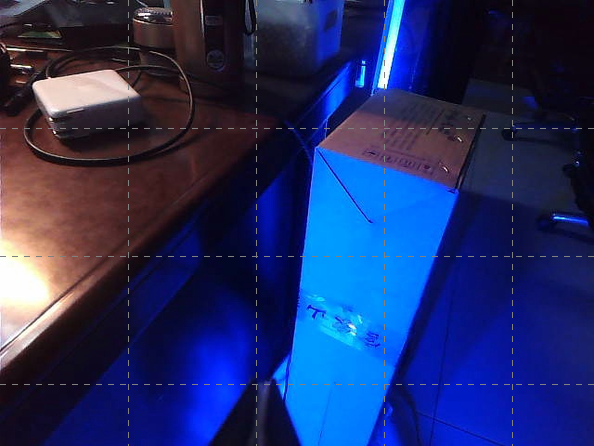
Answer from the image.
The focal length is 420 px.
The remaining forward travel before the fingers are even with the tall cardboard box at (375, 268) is 23.1 centimetres.
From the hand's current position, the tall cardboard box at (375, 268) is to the right.
